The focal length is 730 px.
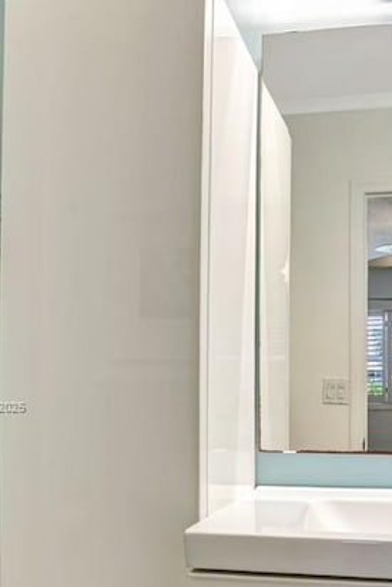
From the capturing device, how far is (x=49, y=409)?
4.67 ft

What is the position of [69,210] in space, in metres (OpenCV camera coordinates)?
(-0.23, -0.15, 1.46)

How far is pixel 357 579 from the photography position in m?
1.04

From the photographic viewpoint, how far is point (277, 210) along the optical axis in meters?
1.76

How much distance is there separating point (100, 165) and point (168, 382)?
42cm

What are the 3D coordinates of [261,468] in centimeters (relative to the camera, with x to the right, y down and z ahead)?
(15, 41, 169)

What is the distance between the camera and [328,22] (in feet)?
5.94

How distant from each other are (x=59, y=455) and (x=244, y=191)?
0.71 meters

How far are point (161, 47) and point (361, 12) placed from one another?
1.96 ft

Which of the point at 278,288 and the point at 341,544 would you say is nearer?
the point at 341,544

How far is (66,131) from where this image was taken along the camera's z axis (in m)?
1.48

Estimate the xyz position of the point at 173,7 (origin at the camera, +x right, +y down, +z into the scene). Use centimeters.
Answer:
(-3, -51, 145)

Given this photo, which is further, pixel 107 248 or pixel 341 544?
pixel 107 248

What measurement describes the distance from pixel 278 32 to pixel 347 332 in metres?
0.73

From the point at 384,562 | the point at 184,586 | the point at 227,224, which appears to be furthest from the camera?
the point at 227,224

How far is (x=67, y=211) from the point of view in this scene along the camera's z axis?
1.46m

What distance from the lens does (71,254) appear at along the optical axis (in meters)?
1.45

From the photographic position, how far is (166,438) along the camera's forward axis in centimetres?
133

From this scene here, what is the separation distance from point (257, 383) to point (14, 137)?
0.72 metres

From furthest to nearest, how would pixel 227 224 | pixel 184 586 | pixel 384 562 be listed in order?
pixel 227 224 → pixel 184 586 → pixel 384 562

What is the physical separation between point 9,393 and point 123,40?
27.3 inches

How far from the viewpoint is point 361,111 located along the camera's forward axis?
1731 mm

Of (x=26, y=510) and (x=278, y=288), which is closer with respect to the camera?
(x=26, y=510)
